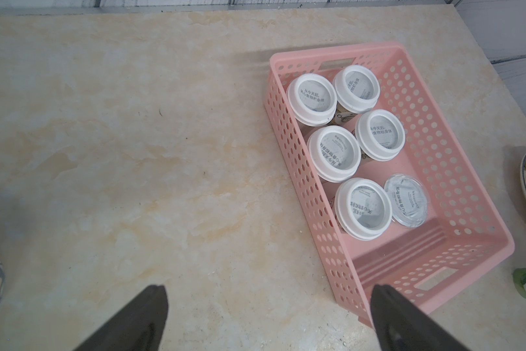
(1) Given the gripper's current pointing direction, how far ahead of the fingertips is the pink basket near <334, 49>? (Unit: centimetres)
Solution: 29.9
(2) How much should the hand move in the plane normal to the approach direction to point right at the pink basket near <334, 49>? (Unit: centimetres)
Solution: right by 11.0, up by 8.4
